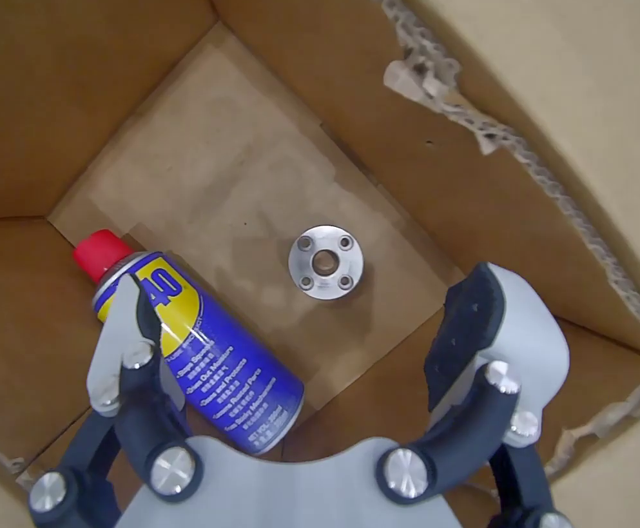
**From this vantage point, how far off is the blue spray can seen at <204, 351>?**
20.0 cm

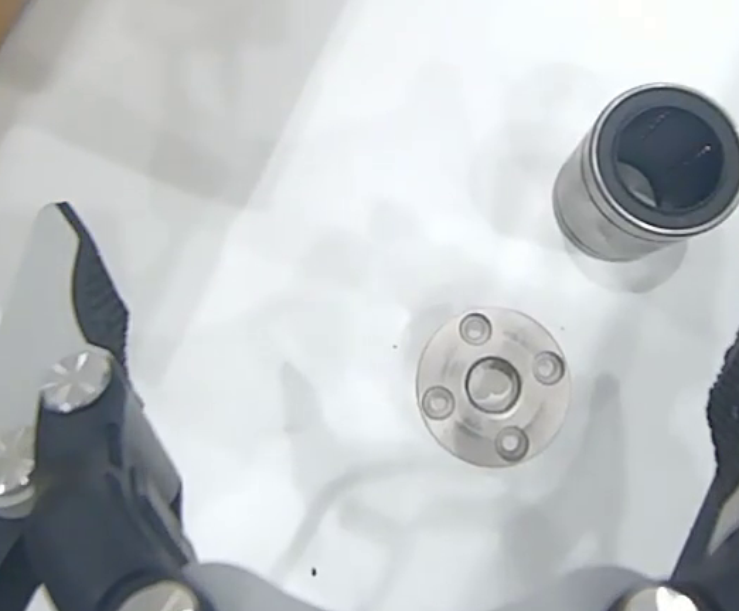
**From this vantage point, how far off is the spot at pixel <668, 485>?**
26.6 cm

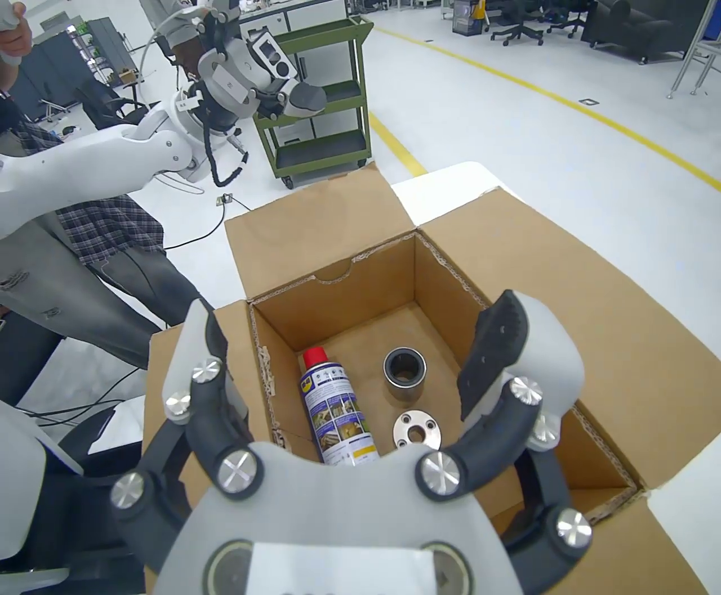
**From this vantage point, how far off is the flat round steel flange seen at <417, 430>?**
32.9 cm

